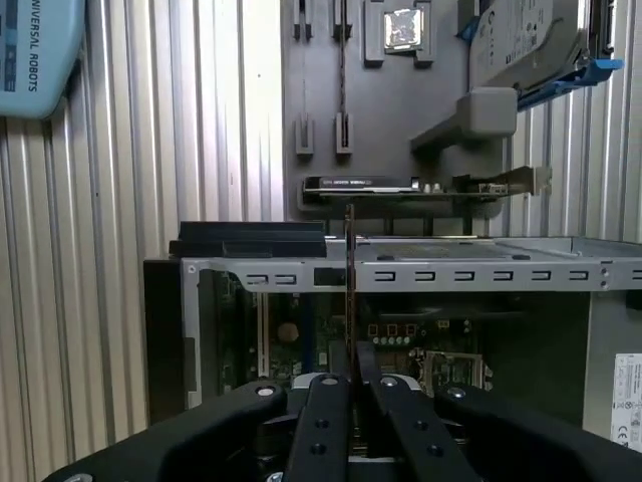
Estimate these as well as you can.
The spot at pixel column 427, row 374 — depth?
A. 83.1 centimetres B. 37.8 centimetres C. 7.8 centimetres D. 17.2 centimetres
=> B. 37.8 centimetres
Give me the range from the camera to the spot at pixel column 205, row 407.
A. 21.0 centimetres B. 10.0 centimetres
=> B. 10.0 centimetres
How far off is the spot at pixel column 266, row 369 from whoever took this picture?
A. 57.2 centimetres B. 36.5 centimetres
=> B. 36.5 centimetres
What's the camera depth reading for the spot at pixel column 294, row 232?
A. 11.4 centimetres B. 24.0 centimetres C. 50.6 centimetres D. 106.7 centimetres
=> B. 24.0 centimetres
